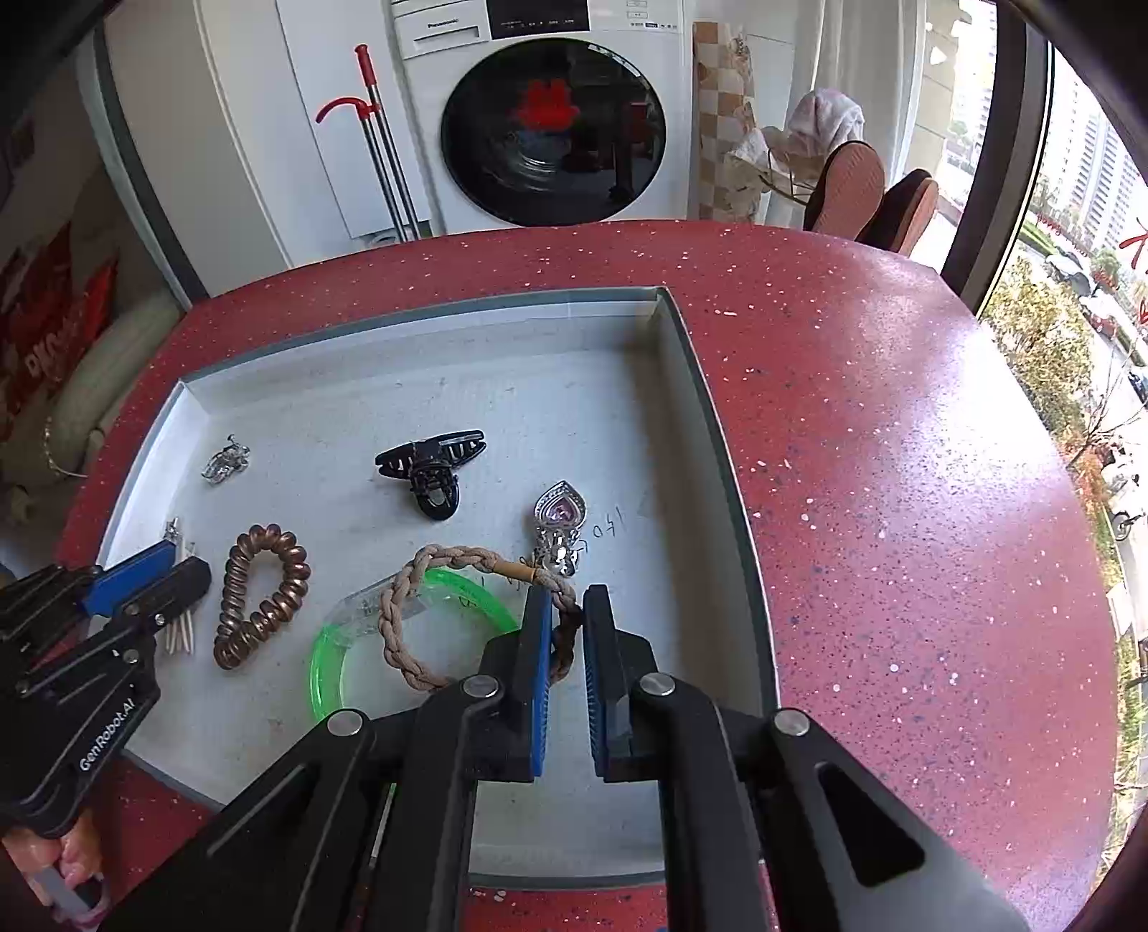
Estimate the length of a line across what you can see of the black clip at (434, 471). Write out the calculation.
True span ≈ 3.0 cm
Endpoints: (427, 439), (446, 518)
Apparent span = √((446 − 427)² + (518 − 439)²) = 81 px
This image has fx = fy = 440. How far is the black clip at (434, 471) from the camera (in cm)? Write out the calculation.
Distance = focal length × true span / apparent span = 440 × 3.0 / 81 = 16.3 cm
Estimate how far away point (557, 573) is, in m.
0.143
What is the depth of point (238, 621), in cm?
13.7
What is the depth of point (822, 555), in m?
0.144
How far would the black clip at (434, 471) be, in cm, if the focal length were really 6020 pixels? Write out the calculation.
Distance = focal length × true span / apparent span = 6020 × 3.0 / 81 = 223.0 cm
